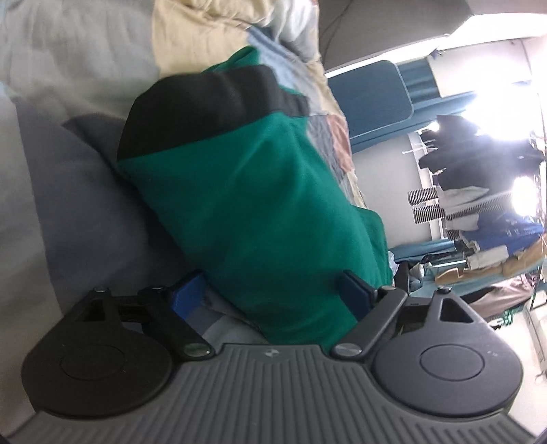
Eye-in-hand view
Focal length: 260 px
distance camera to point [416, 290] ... 173.3 centimetres
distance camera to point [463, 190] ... 147.7 centimetres
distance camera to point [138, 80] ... 17.2 centimetres
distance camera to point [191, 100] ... 10.7 centimetres
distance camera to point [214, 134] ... 11.2 centimetres
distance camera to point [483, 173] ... 116.8 centimetres
